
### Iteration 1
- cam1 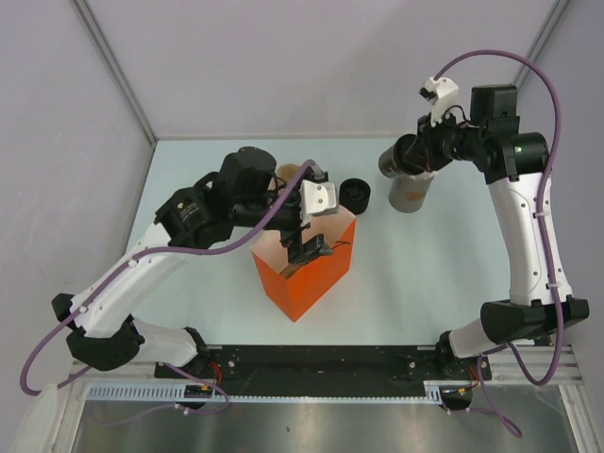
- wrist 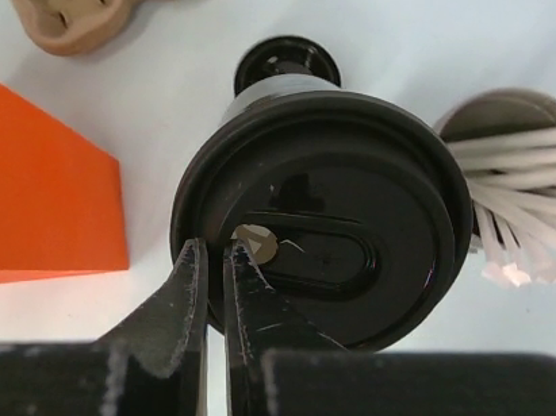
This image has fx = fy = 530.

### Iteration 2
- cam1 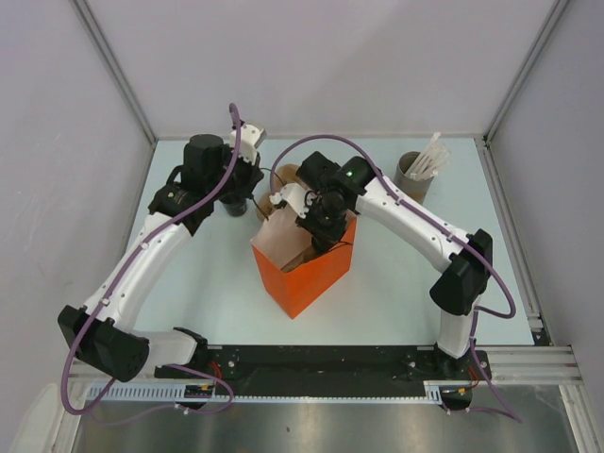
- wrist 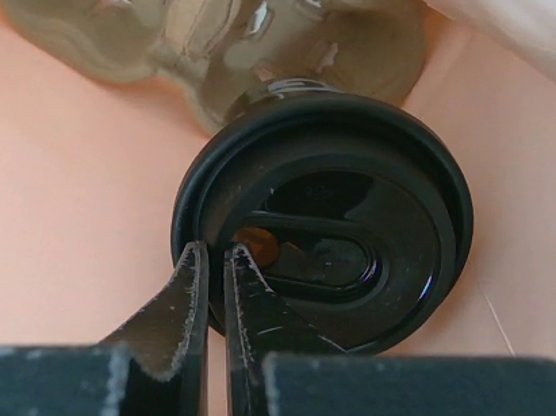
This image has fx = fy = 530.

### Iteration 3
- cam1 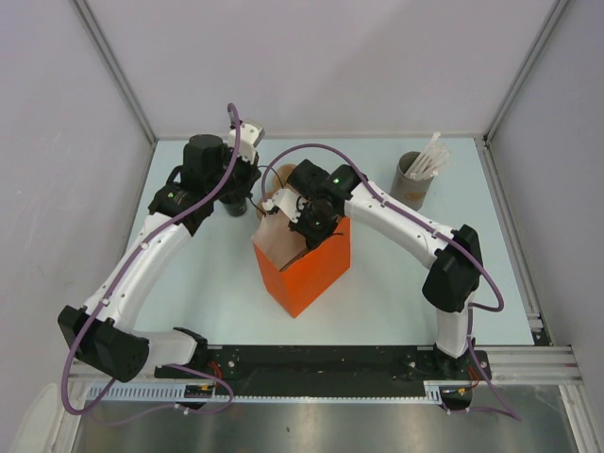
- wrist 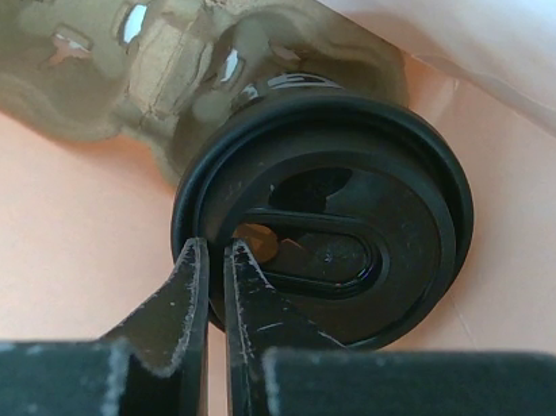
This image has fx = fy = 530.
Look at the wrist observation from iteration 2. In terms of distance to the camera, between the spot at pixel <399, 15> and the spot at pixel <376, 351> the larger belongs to the spot at pixel <399, 15>.
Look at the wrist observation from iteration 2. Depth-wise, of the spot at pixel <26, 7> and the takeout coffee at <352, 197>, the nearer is the takeout coffee at <352, 197>.
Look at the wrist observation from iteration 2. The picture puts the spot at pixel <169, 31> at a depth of 23.3 cm.
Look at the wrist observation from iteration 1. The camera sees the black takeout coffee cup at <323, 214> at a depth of 15.4 cm.
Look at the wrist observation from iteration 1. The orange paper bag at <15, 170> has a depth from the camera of 29.7 cm.
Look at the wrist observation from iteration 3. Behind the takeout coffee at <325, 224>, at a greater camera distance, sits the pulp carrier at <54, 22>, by 6.0 cm.
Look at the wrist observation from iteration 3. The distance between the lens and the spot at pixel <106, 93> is 21.9 cm.
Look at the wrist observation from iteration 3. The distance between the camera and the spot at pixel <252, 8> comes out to 20.7 cm.
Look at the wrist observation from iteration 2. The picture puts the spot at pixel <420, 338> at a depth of 19.0 cm.
